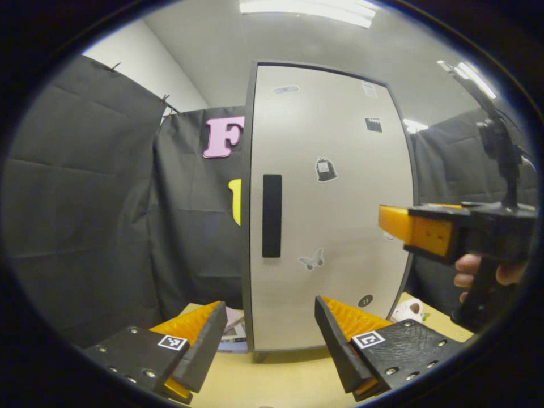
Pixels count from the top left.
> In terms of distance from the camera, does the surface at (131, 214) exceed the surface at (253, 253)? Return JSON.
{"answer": true}
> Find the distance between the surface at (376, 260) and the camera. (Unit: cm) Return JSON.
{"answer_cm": 32.0}
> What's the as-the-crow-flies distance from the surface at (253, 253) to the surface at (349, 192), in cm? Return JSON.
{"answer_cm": 21.7}
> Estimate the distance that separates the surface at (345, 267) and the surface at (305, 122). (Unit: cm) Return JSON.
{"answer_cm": 33.2}
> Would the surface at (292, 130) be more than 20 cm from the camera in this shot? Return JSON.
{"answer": true}
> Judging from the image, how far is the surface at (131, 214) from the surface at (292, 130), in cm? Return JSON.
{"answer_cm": 93.4}
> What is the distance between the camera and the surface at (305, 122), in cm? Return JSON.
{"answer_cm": 31.8}
